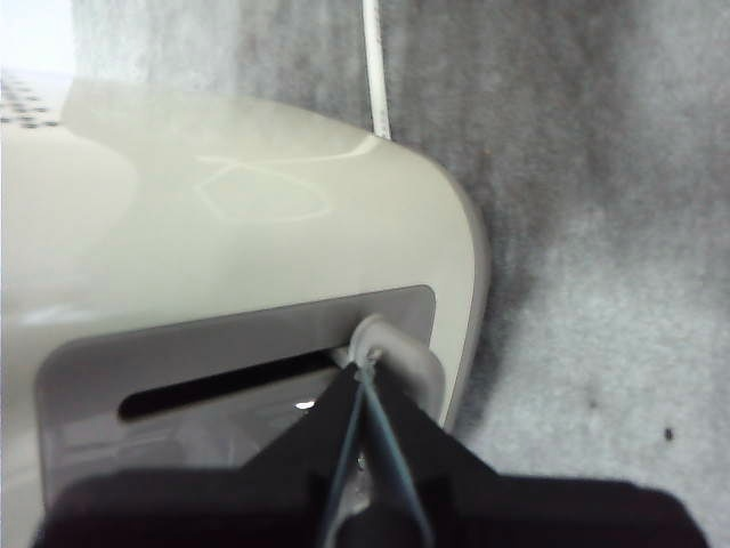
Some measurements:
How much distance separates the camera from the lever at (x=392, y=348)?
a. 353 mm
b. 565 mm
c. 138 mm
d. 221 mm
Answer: c. 138 mm
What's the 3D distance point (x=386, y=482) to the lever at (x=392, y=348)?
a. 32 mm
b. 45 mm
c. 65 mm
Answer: b. 45 mm
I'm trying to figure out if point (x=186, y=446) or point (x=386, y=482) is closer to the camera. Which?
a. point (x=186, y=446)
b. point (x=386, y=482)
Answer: b. point (x=386, y=482)
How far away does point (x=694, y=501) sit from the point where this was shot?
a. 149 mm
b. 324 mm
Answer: a. 149 mm
